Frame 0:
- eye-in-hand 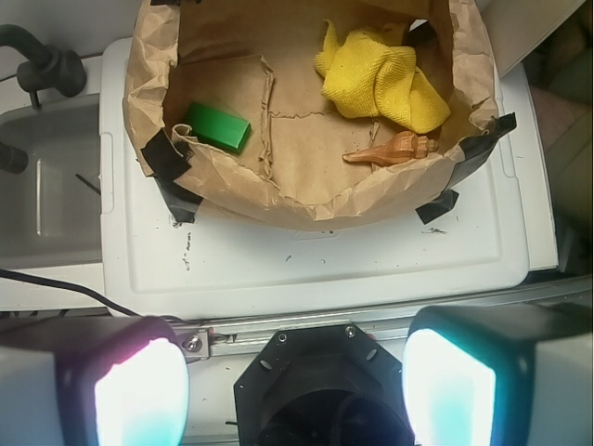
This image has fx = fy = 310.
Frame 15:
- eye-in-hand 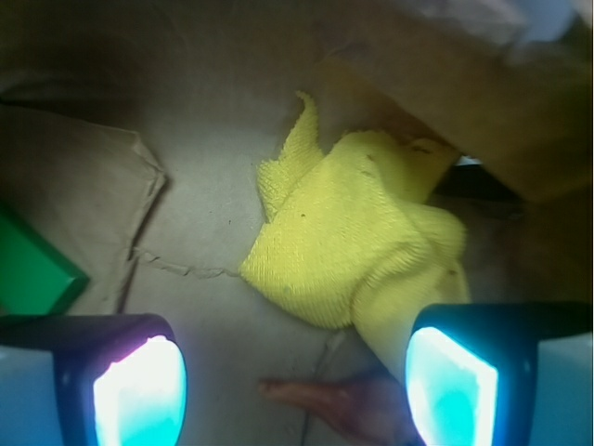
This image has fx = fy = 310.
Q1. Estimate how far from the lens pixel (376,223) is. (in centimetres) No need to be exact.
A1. 11

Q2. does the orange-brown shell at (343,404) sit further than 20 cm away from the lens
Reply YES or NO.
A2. NO

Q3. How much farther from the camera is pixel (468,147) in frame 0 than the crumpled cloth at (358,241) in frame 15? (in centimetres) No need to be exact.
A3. 5

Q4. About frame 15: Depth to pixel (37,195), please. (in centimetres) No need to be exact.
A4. 14

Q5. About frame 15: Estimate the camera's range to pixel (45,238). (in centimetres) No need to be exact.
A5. 14

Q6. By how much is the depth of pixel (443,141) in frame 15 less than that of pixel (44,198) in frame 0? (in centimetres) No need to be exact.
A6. 18

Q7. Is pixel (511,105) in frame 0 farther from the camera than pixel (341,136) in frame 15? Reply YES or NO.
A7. YES

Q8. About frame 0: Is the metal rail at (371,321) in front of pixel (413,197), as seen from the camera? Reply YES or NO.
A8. NO

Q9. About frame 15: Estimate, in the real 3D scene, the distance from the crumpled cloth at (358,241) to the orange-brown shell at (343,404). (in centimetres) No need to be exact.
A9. 8

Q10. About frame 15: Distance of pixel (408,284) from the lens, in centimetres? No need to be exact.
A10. 13

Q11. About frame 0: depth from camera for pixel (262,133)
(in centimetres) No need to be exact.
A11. 30

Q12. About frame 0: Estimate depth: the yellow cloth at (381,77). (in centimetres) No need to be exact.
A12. 27

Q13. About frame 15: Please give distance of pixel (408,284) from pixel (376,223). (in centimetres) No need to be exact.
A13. 4

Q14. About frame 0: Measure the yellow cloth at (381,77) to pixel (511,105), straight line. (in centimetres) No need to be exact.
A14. 15

